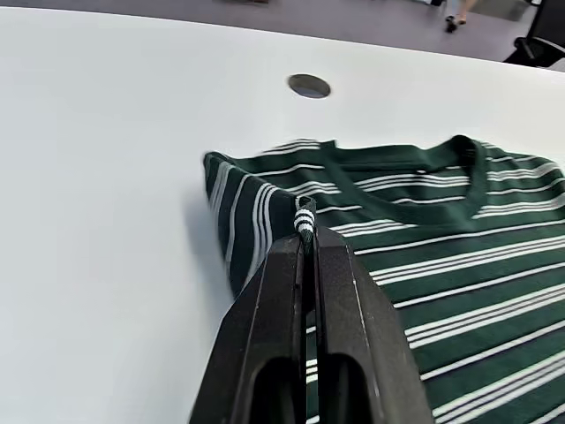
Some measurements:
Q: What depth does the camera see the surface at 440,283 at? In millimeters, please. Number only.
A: 205
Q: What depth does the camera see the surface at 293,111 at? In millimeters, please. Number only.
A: 309
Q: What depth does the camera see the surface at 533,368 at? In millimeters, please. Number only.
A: 182
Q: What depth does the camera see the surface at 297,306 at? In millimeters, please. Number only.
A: 63
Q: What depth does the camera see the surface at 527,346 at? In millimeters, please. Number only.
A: 190
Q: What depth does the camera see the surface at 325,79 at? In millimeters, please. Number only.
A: 362
